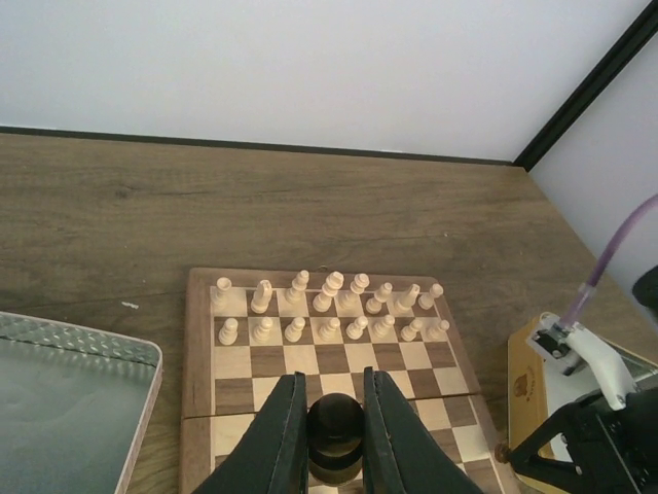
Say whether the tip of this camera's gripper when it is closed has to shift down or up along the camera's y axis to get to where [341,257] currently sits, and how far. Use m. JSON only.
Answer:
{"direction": "up", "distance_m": 0.026}

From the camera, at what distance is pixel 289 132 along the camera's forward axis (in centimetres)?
61.8

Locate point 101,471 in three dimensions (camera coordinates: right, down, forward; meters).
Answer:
(-0.167, 0.159, 0.286)

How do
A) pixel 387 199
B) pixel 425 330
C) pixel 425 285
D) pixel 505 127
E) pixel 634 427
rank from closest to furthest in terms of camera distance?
pixel 634 427 → pixel 425 330 → pixel 425 285 → pixel 387 199 → pixel 505 127

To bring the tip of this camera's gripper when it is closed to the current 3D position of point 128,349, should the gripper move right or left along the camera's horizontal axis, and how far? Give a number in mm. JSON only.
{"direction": "left", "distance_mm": 164}

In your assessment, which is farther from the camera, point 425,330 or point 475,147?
point 475,147

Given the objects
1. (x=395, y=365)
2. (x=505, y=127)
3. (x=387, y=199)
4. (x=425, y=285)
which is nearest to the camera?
(x=395, y=365)

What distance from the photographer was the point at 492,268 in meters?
0.586

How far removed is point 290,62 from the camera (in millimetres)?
526

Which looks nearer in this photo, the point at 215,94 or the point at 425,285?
the point at 425,285

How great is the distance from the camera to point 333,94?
0.588 metres

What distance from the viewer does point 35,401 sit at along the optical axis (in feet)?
0.987

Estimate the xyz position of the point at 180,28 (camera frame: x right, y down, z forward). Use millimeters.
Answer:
(-173, -251, 451)

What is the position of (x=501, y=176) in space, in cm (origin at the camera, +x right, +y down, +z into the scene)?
(32.1, -14.1, 76.5)

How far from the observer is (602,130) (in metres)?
0.732

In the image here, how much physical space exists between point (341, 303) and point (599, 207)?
0.596 m

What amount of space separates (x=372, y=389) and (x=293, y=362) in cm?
29.7

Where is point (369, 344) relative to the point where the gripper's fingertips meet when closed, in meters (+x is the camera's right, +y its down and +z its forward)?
(0.036, 0.059, 0.309)

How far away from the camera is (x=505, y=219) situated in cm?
67.6

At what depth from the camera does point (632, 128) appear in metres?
0.687

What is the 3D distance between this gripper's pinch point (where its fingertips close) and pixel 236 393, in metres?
0.263

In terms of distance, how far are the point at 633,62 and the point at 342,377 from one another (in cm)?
73.9

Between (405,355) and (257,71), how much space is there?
15.63 inches

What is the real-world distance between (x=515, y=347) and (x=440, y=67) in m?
0.420

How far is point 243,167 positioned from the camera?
54.4cm

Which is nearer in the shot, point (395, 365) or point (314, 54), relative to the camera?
point (395, 365)

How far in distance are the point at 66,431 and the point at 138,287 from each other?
0.135 meters
